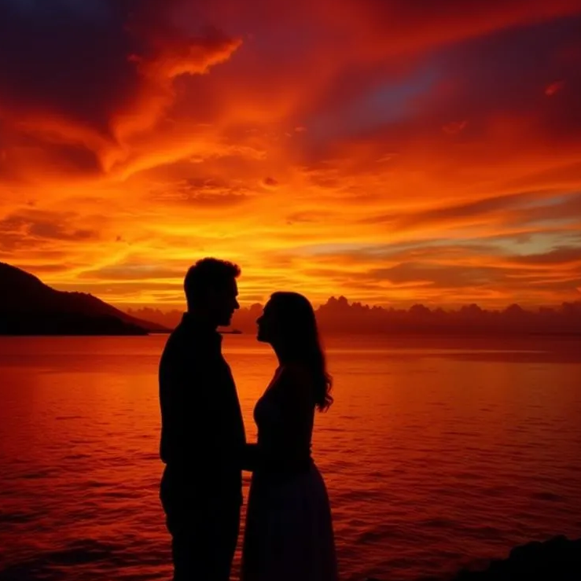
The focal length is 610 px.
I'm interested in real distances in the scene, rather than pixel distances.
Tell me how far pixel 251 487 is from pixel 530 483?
16641mm

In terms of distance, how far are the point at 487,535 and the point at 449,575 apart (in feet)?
9.91

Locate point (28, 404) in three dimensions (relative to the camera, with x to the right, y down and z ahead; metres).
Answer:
(-17.26, 7.50, 38.85)

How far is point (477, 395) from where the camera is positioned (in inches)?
1805

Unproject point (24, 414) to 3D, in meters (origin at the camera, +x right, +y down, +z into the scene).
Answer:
(-15.29, 7.13, 33.87)

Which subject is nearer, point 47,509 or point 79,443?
point 47,509

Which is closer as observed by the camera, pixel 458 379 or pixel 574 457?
pixel 574 457

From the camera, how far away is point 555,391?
4865 cm

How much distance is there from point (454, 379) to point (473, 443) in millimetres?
35485

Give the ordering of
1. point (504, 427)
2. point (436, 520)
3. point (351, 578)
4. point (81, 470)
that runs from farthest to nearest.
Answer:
point (504, 427)
point (81, 470)
point (436, 520)
point (351, 578)

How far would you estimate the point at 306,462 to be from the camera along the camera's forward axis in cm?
514

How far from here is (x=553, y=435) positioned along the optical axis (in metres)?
28.1

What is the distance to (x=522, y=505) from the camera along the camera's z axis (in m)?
16.6

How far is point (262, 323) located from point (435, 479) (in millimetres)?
15968

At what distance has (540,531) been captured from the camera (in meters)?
14.4

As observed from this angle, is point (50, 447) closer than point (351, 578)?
No

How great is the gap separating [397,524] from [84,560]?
732 cm

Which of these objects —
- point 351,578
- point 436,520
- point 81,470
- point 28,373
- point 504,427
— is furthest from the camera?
point 28,373

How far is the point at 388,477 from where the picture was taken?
19.6 m

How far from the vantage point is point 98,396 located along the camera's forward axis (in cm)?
4431

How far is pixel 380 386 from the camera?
53.1 metres

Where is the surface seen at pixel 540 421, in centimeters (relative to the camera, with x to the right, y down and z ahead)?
(1310, 690, 3279)

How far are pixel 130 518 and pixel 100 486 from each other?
146 inches
